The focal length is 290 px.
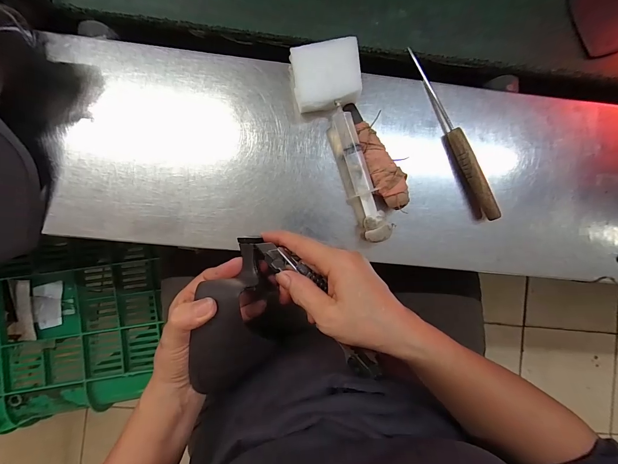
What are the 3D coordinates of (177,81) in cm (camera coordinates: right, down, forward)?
(-13.2, -15.1, 29.6)

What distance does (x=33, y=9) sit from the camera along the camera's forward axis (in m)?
0.28

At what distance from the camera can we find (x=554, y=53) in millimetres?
344

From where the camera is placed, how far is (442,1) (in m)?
0.34

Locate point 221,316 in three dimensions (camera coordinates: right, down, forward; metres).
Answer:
(-0.075, 0.072, 0.250)

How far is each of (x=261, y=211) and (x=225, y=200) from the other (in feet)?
0.12

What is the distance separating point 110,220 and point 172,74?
158 millimetres

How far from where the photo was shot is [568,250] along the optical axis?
327 millimetres

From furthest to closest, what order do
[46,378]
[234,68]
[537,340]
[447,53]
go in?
[537,340] → [46,378] → [447,53] → [234,68]

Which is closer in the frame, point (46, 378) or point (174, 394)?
point (174, 394)

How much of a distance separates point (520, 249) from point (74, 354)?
68.5cm

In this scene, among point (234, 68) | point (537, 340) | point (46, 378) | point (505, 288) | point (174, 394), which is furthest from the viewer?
point (537, 340)

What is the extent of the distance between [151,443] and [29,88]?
1.151ft

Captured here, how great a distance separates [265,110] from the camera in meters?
0.30

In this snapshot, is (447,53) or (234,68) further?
(447,53)

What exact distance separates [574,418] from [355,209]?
0.905ft

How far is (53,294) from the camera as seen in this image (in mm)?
507

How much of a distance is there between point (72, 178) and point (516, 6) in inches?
20.34

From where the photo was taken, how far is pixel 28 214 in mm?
273

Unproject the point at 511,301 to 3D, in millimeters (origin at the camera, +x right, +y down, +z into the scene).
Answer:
(813, 281, 1186)

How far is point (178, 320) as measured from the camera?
0.23 meters

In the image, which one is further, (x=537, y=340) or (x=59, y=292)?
(x=537, y=340)

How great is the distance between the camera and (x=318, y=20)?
0.33 m
